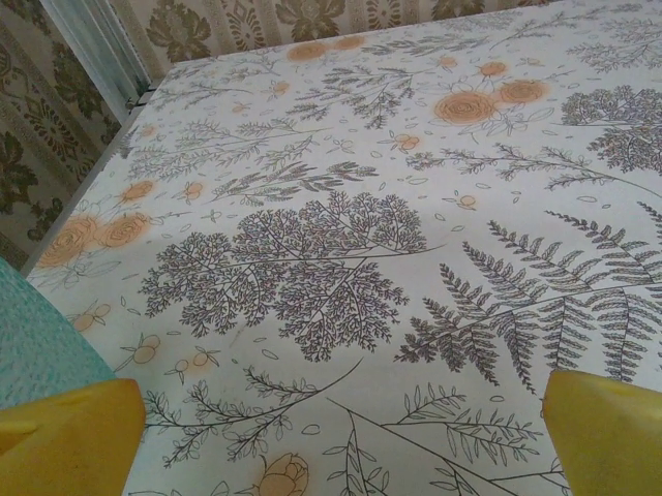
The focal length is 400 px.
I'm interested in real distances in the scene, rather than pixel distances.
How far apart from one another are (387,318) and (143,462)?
11.6 centimetres

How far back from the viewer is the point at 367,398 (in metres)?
0.16

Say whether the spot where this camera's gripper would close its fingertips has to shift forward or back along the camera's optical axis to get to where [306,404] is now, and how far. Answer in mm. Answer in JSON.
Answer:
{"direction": "forward", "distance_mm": 69}

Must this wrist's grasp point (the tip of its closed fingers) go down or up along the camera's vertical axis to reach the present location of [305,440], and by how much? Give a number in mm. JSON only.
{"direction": "down", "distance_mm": 39}

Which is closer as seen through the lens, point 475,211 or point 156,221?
point 475,211

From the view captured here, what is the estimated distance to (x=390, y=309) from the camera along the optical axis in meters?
0.18

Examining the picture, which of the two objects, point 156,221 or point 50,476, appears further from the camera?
point 156,221

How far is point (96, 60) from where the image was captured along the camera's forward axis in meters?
0.40

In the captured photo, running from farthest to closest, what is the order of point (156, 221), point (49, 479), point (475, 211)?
point (156, 221) → point (475, 211) → point (49, 479)

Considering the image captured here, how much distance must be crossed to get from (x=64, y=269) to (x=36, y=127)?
18.7 centimetres

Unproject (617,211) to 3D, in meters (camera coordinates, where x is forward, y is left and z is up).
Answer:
(0.198, -0.140, 0.019)

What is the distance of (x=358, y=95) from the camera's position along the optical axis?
12.38 inches

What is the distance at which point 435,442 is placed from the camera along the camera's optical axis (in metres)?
0.14

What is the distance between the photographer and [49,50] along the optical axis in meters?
0.37

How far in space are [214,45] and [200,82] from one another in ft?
0.23

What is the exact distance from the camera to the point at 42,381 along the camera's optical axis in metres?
0.12

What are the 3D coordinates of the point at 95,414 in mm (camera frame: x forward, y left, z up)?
(78, 47, -33)

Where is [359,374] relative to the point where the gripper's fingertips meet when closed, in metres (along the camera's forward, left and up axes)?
(0.074, -0.009, -0.018)

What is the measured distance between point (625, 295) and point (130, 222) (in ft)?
0.90

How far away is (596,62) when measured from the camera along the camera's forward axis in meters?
0.28

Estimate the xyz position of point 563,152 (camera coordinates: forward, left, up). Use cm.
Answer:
(23.1, -13.2, 5.6)

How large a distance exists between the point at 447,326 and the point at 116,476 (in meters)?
0.13

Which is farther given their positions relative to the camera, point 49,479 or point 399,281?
point 399,281

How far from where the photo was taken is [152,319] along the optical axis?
0.21 metres

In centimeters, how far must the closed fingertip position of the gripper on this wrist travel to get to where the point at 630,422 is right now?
5.5

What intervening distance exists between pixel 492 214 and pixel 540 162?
0.05m

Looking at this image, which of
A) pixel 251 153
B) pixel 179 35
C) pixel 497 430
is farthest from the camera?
pixel 179 35
